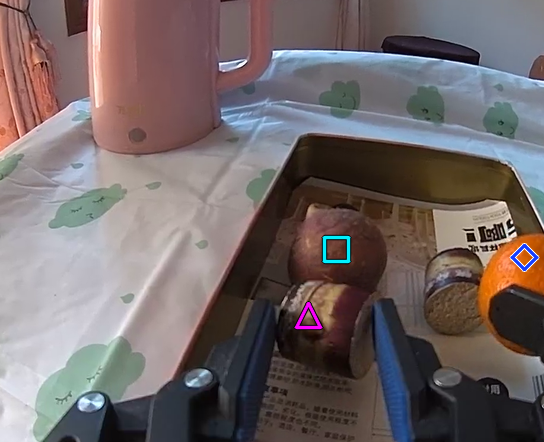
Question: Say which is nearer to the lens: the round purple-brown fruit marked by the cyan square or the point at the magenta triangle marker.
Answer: It looks like the point at the magenta triangle marker is nearer.

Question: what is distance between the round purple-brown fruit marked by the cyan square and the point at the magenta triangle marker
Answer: About 1.6 inches, straight-line.

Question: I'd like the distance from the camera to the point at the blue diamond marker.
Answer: Roughly 3.8 inches.

